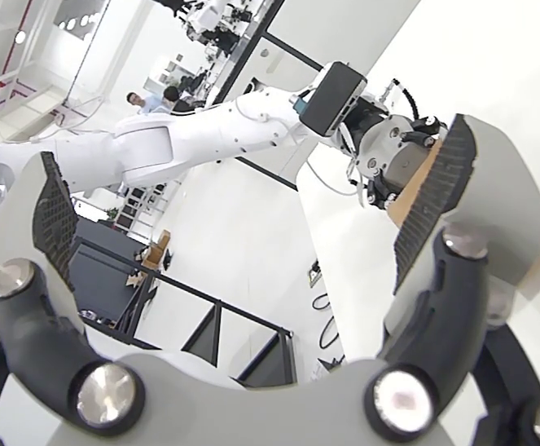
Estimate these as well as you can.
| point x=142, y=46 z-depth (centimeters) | 503 |
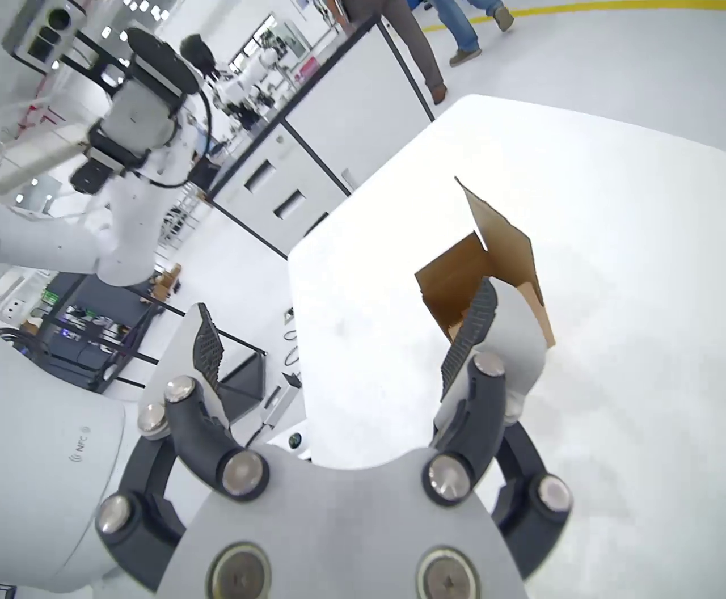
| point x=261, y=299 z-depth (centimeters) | 219 |
